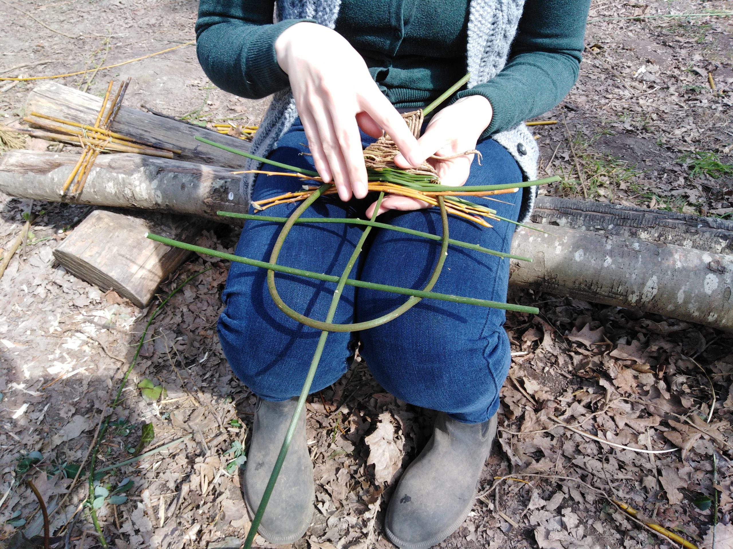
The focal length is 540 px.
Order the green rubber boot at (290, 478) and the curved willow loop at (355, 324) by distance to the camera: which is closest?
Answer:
Weighing the green rubber boot at (290, 478) against the curved willow loop at (355, 324) for camera distance, the nearer is the curved willow loop.
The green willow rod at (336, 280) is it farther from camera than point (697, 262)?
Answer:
no
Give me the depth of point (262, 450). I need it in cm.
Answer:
The camera sees point (262, 450) at a depth of 73.9 centimeters.
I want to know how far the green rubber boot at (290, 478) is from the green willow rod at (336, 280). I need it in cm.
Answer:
From the green rubber boot at (290, 478) to the green willow rod at (336, 280) it is 33.1 centimeters.
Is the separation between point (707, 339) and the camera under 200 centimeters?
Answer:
yes
